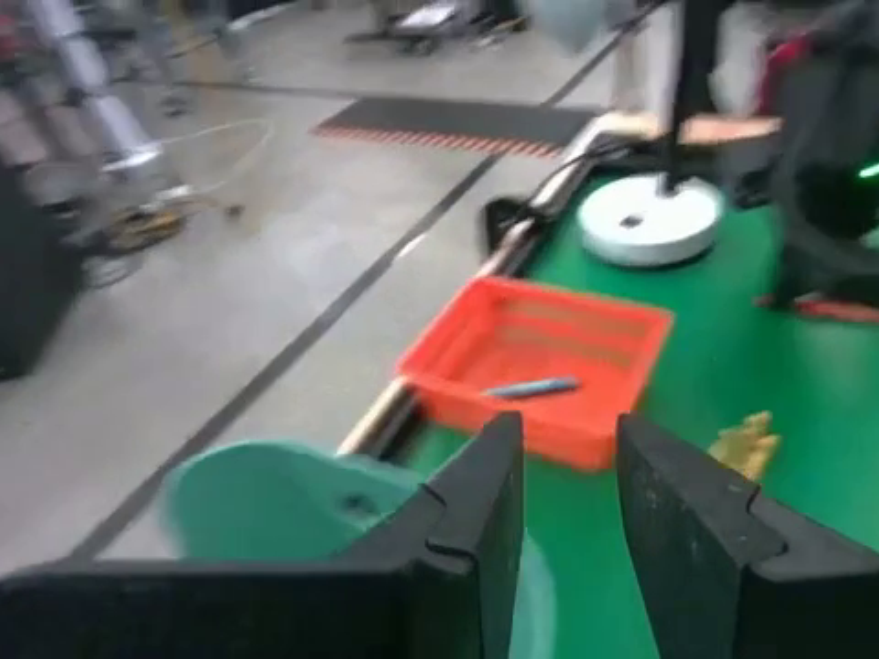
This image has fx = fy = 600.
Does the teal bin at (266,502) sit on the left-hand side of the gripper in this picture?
Yes.

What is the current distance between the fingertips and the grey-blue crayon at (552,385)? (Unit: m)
Roughly 0.317 meters.

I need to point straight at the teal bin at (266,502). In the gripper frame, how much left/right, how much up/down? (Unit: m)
Left 0.131 meters / down 0.116 meters.

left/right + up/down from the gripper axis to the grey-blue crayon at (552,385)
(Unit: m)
Right 0.013 meters / down 0.124 meters.

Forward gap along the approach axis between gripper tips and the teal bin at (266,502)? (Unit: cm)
Roughly 14.0 centimeters.

